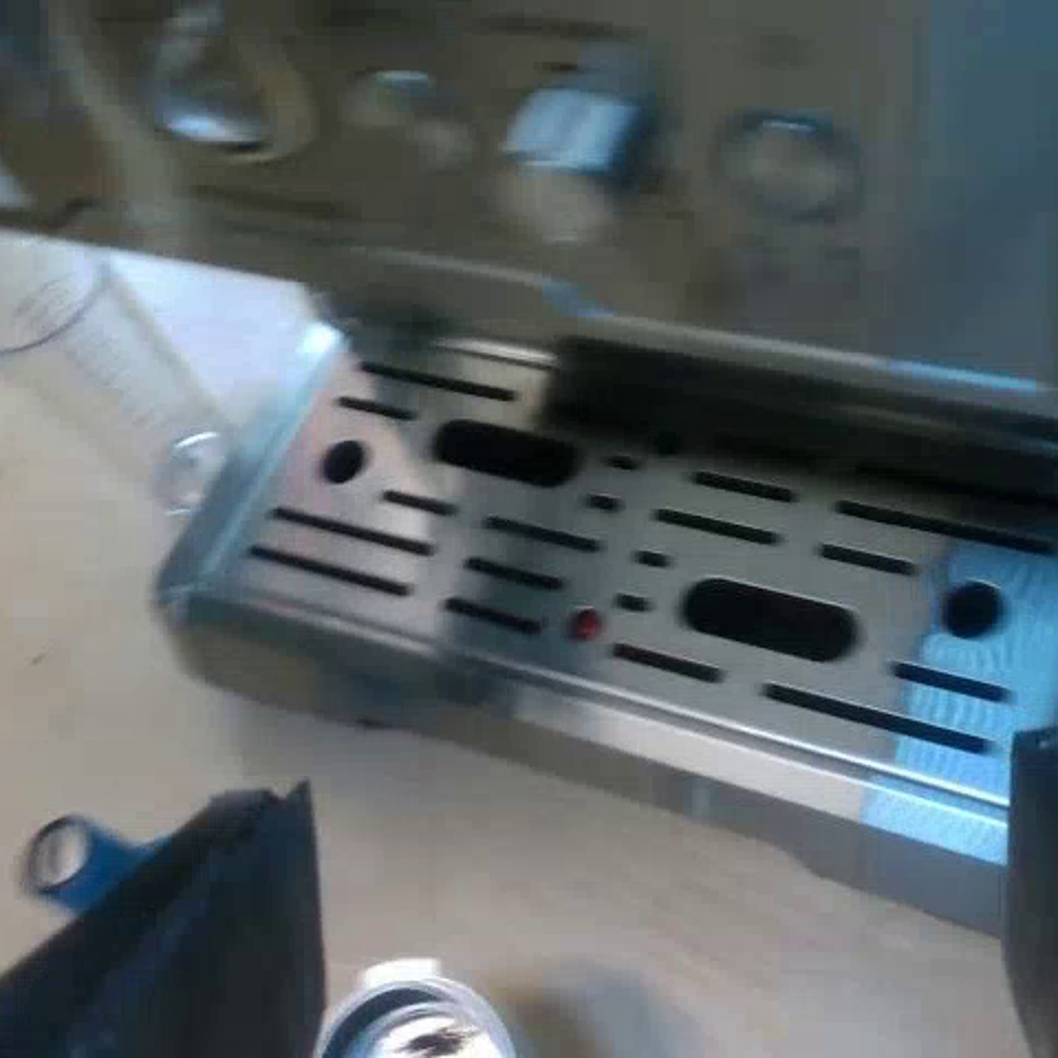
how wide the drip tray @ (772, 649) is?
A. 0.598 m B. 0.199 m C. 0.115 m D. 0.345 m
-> C
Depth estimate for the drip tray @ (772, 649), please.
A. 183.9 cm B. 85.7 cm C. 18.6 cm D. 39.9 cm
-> D
